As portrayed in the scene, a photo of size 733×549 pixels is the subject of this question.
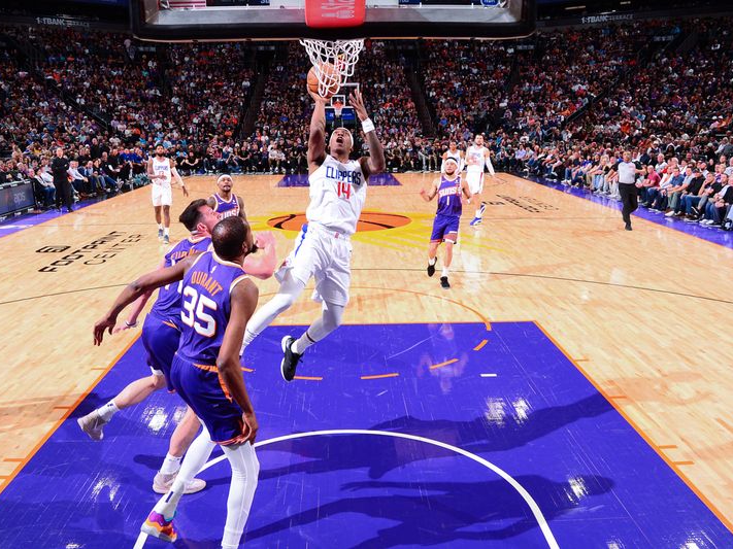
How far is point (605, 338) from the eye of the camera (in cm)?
723

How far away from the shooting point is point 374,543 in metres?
3.76

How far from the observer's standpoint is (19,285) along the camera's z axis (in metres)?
9.58

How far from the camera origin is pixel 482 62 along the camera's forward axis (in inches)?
1407

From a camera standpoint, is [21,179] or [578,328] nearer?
[578,328]

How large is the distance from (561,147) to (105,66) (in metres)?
23.2

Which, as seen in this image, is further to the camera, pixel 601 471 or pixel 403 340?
pixel 403 340

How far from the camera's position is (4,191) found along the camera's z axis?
15.9 m

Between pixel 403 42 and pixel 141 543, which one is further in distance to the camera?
pixel 403 42

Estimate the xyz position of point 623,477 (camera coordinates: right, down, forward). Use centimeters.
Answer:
(176, 139, 445)

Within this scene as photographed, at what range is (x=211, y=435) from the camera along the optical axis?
11.0ft

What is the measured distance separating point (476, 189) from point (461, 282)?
6.18 m

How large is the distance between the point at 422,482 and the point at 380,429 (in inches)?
31.8

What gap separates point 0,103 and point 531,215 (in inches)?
928

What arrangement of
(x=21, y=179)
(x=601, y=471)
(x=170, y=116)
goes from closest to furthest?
1. (x=601, y=471)
2. (x=21, y=179)
3. (x=170, y=116)

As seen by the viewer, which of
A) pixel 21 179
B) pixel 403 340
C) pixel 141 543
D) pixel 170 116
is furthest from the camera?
pixel 170 116

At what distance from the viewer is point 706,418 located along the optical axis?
5.33 metres

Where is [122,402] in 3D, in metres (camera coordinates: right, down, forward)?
(-1.77, 0.92, 4.63)

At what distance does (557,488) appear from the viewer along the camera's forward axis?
4.31 m

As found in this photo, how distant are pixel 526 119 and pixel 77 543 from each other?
29.9 metres

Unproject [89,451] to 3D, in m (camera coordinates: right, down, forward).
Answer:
(-2.08, 1.33, 4.81)

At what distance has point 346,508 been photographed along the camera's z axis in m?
4.10

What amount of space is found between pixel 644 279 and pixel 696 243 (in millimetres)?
3525
